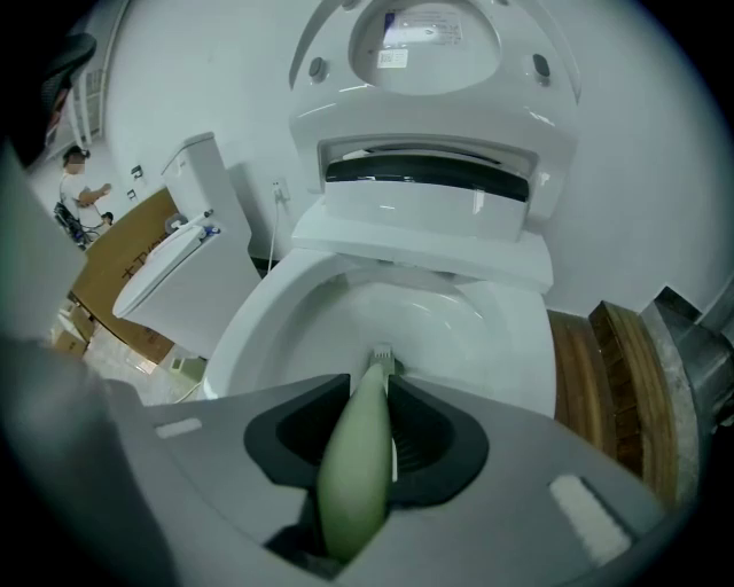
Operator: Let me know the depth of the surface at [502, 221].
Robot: The depth is 6.9 inches.
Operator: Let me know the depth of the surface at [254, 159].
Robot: The depth is 17.6 inches.
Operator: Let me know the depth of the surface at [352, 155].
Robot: The depth is 8.7 inches.
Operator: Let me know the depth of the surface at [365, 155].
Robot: The depth is 8.5 inches.
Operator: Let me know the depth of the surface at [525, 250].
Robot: The depth is 7.0 inches.
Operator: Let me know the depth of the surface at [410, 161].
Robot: The depth is 7.6 inches.
